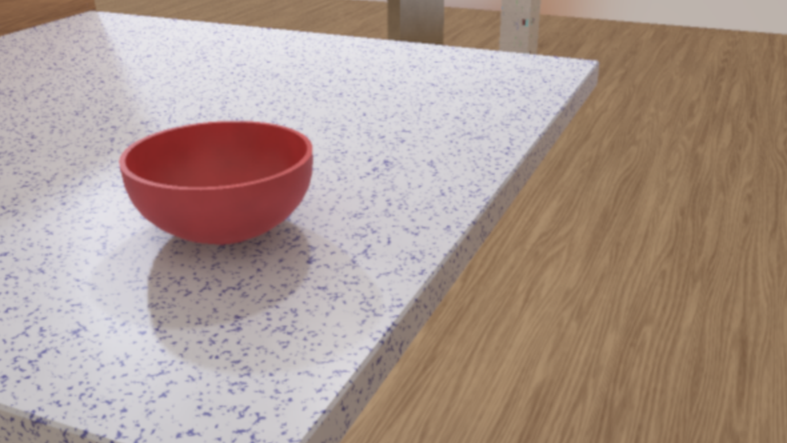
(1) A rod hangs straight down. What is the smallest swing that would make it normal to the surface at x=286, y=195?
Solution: 80°.
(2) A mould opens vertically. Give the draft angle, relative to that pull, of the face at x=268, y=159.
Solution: 22°.
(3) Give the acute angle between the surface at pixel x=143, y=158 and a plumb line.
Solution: 5°.
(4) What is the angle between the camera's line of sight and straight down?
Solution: 64°.
